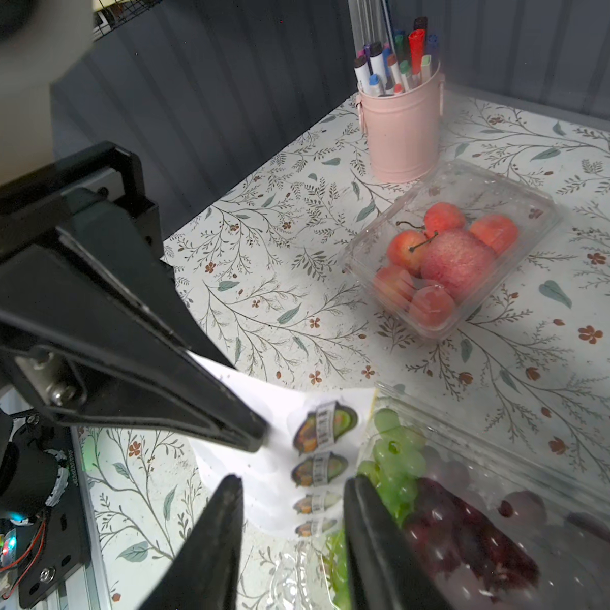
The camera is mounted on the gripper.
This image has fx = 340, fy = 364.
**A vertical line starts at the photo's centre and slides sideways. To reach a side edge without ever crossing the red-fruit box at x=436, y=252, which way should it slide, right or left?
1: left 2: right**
1

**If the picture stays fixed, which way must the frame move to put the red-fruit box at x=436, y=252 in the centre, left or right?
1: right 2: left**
1

